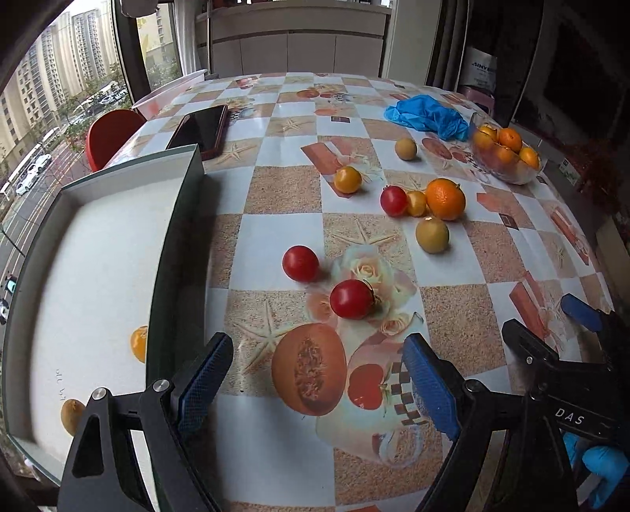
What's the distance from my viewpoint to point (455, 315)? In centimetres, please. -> 14.5 centimetres
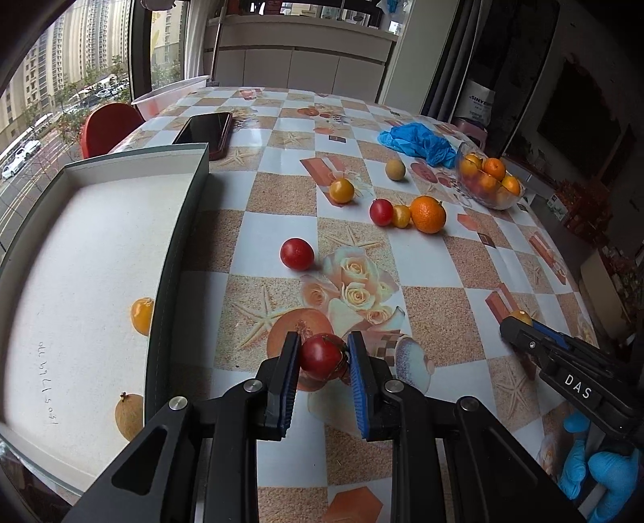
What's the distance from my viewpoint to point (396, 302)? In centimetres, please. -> 17.5 centimetres
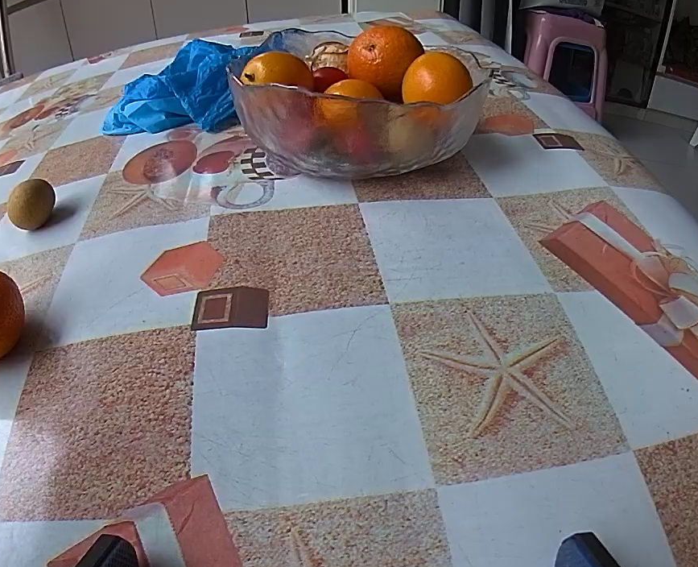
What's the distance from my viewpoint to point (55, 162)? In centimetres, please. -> 27.4 centimetres
